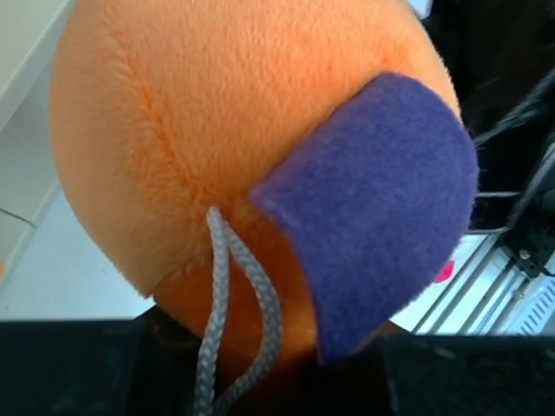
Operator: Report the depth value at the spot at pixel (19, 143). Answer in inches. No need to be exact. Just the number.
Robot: 16
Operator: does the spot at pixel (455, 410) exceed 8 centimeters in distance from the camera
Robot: no
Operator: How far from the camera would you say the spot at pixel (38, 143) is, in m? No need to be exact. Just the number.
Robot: 0.41
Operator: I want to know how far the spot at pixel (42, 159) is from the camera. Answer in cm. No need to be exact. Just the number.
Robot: 41
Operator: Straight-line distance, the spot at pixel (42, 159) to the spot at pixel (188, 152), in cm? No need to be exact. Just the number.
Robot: 40
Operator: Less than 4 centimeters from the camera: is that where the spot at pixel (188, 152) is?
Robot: no
